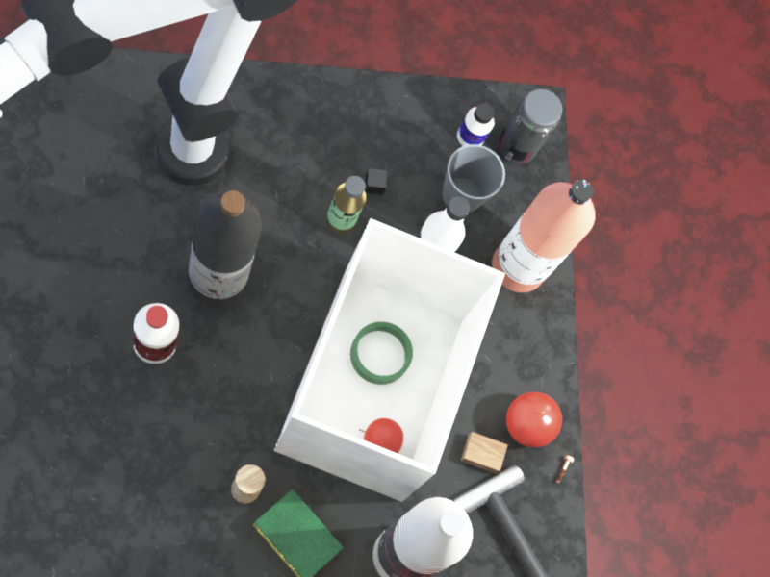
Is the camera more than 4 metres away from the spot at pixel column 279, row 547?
nope
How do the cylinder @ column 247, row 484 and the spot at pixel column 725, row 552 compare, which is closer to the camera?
the cylinder @ column 247, row 484
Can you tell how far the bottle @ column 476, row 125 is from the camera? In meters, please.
~2.09 metres
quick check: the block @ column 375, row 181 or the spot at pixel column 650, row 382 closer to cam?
the block @ column 375, row 181
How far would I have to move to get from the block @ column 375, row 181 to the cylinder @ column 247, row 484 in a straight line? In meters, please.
~0.52 metres
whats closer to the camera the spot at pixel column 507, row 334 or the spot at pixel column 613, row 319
the spot at pixel column 507, row 334
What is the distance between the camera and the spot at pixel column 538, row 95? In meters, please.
~2.04 metres
